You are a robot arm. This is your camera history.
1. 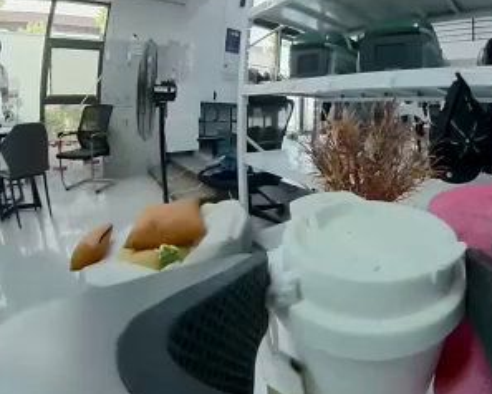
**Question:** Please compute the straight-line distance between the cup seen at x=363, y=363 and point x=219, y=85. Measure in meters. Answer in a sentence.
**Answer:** The real-world distance between the cup seen at x=363, y=363 and point x=219, y=85 is approximately 4.82 metres.

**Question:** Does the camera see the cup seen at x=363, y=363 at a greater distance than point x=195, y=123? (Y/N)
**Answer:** N.

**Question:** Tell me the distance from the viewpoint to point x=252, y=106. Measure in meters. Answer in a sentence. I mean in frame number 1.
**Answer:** From the lens, point x=252, y=106 is about 4.31 metres away.

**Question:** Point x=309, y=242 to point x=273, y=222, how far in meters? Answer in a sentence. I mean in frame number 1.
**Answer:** From point x=309, y=242 to point x=273, y=222 it is 1.93 metres.

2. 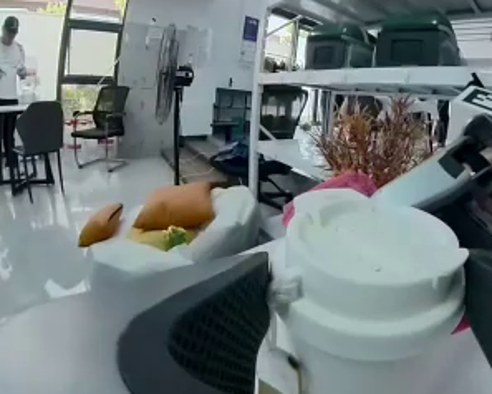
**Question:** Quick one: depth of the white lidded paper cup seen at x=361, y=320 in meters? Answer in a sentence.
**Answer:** From the lens, the white lidded paper cup seen at x=361, y=320 is about 0.07 metres away.

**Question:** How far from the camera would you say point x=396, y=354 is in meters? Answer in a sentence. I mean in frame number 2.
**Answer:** The image puts point x=396, y=354 at a depth of 0.06 metres.

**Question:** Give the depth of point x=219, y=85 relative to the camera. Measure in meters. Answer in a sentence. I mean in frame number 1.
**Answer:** Point x=219, y=85 is at a depth of 4.42 metres.

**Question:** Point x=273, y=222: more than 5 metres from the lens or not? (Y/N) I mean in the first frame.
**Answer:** N.

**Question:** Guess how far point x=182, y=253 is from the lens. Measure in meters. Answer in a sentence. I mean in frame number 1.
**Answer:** The distance between the lens and point x=182, y=253 is 1.25 metres.

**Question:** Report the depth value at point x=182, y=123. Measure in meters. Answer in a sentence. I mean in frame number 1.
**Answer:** In camera coordinates, point x=182, y=123 has a depth of 4.11 metres.

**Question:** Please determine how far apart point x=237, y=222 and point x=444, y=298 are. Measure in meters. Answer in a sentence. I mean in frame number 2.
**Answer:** Measured point to point, point x=237, y=222 and point x=444, y=298 are 1.13 metres apart.

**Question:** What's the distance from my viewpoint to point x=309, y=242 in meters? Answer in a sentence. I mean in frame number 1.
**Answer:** Point x=309, y=242 has a depth from the camera of 0.09 metres.

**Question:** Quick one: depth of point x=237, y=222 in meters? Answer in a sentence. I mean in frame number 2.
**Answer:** The distance between the lens and point x=237, y=222 is 1.19 metres.

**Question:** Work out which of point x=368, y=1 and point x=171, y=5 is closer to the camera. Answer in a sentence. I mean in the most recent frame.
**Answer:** Comparing point x=368, y=1 with point x=171, y=5, the nearer to the camera is point x=368, y=1.

